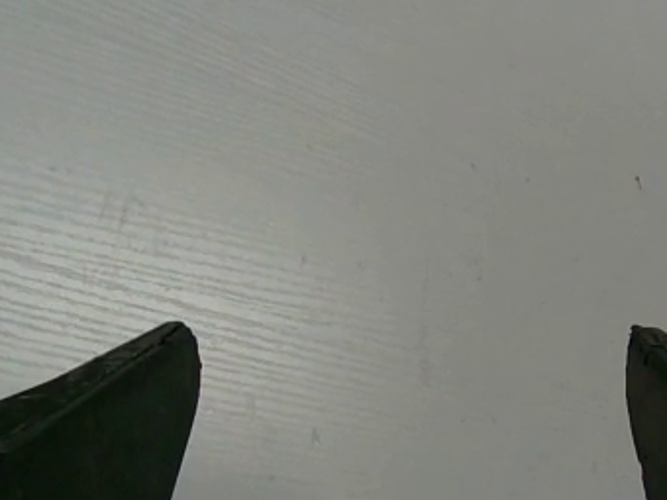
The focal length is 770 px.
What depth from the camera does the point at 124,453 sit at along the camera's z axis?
119 millimetres

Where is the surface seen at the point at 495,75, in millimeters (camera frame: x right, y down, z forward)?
(91, -97, 423)

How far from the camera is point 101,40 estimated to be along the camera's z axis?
33.6 cm

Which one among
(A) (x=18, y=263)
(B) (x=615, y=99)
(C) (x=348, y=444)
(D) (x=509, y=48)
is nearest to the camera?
(A) (x=18, y=263)

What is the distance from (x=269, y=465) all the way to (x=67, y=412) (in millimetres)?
242

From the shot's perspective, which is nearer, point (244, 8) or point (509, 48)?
point (244, 8)

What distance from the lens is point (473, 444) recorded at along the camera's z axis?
378 millimetres

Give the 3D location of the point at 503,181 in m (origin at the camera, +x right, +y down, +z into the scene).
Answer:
(0.093, -0.037, 0.413)

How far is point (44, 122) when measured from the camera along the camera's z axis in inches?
12.63

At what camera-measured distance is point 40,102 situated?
1.054ft

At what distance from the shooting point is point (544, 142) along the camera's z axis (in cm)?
43.0

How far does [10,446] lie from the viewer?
91mm

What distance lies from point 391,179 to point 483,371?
0.355ft

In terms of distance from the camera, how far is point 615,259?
438 millimetres

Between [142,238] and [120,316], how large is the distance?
3.3 cm

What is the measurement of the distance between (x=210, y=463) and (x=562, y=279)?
0.214m

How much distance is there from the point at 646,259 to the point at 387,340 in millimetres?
187

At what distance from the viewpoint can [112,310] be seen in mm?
319

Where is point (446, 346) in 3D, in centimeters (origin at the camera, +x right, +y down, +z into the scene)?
(5.7, 4.8, 38.1)

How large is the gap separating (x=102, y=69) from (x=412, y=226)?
0.157m

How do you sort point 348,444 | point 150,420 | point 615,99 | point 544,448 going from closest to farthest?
point 150,420 → point 348,444 → point 544,448 → point 615,99

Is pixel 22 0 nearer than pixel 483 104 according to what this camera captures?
Yes

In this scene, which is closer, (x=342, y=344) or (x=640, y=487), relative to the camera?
(x=342, y=344)
